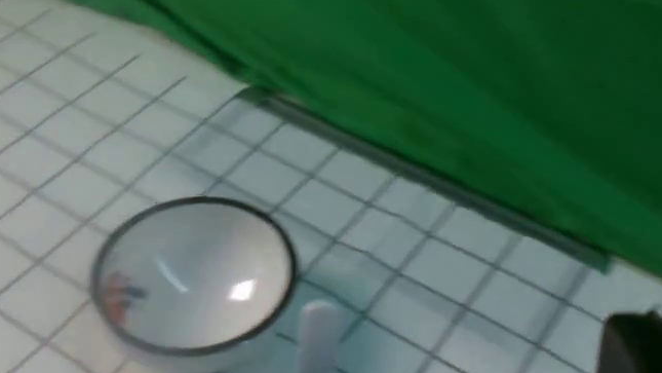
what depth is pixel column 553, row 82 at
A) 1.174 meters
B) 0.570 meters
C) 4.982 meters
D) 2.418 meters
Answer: B
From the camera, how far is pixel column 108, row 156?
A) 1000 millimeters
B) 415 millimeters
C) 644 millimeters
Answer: C
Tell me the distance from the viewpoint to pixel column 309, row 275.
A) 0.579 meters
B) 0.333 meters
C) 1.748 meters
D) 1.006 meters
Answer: A
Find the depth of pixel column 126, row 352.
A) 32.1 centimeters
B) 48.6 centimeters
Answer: B
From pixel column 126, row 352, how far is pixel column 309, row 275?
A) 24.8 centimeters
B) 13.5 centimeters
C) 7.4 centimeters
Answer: B
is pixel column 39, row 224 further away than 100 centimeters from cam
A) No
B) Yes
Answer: A
